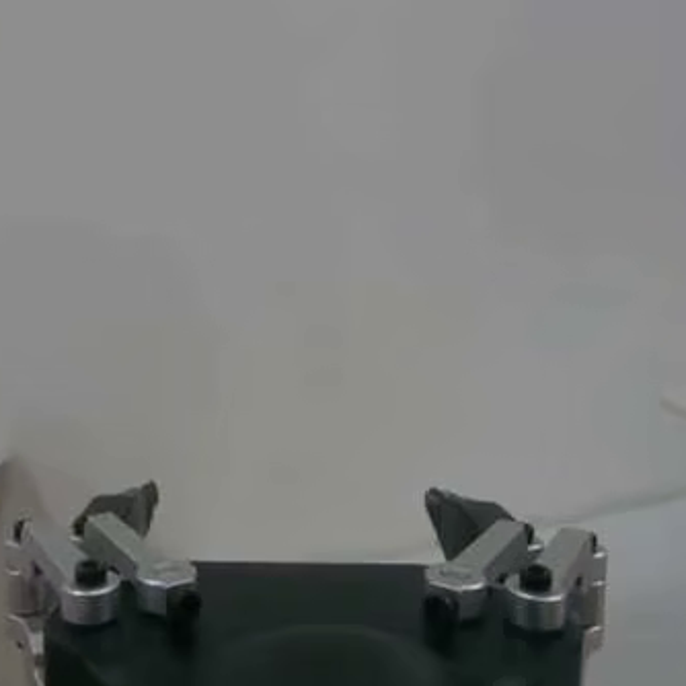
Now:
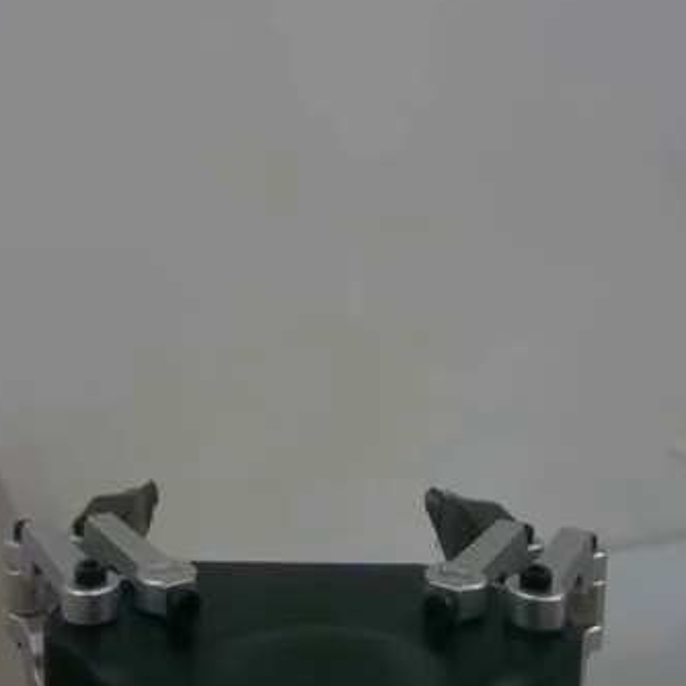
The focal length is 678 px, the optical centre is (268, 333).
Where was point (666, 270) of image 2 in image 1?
[663, 236]
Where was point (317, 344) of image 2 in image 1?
[324, 319]
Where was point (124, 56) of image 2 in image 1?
[127, 45]
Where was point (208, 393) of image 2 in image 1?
[220, 371]
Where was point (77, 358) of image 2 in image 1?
[92, 341]
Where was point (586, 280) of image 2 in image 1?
[585, 248]
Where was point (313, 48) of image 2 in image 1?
[311, 30]
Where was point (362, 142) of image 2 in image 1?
[362, 121]
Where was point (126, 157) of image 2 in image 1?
[132, 144]
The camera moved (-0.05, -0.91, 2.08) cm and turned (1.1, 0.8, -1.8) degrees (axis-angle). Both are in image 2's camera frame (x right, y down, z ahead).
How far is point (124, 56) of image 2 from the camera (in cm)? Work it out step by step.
Match in image 1: (127, 45)
Lens distortion: small
Corrected for the turn = (127, 45) rotated by (-1.1, -0.8, 1.8) degrees = (127, 55)
Parallax in x = 127 - 124 = 3 px, too small to triangulate
Depth: about 68.0 cm
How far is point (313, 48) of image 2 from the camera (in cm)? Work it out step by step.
Match in image 1: (311, 30)
Lens distortion: small
Corrected for the turn = (311, 30) rotated by (-1.1, -0.8, 1.8) degrees = (310, 47)
Parallax in x = 310 - 313 = -3 px, too small to triangulate
Depth: about 65.6 cm
